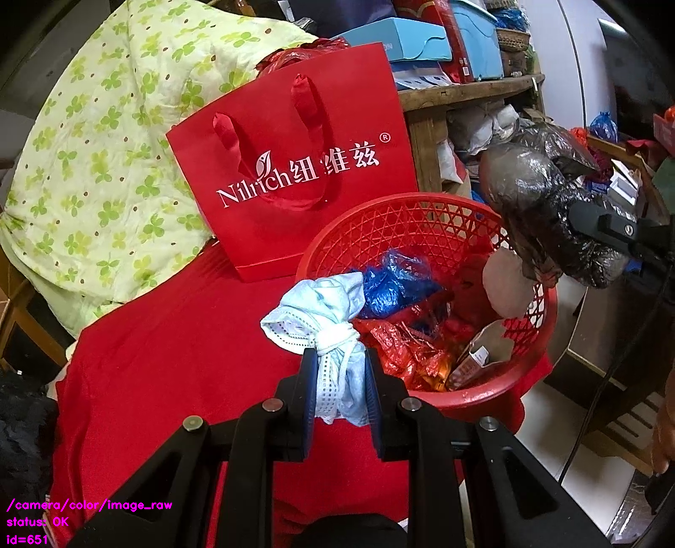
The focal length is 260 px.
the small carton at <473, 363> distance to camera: 181 mm
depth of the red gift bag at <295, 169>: 334 mm
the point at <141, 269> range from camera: 727 mm
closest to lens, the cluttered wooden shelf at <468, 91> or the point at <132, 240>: the cluttered wooden shelf at <468, 91>
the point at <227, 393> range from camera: 330 mm
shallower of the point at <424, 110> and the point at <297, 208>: the point at <297, 208>
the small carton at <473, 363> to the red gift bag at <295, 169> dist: 321 mm
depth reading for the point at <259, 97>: 256 mm
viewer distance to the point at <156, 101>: 486 mm
